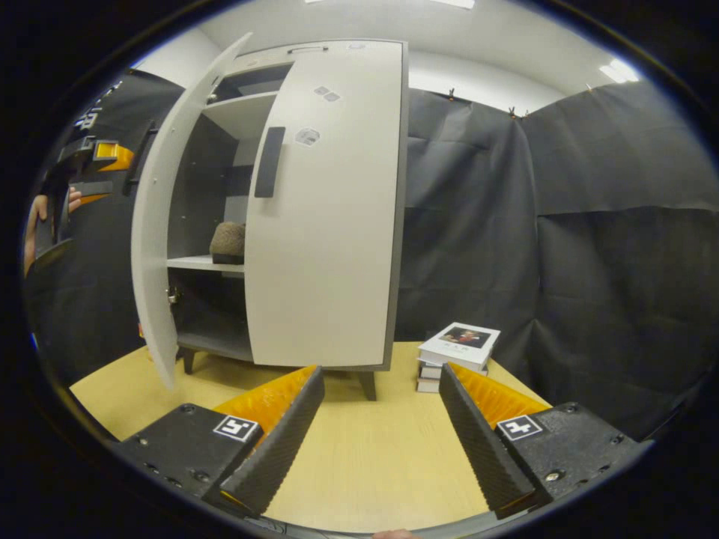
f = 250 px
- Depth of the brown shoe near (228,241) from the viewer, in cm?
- 37.2 centimeters.
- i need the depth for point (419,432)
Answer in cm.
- 35.3 centimeters.
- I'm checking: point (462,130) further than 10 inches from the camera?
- Yes.
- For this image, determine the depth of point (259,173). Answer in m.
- 0.317 meters.
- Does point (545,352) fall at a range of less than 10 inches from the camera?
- No.
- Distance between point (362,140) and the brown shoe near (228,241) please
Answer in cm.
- 30.9 centimeters.
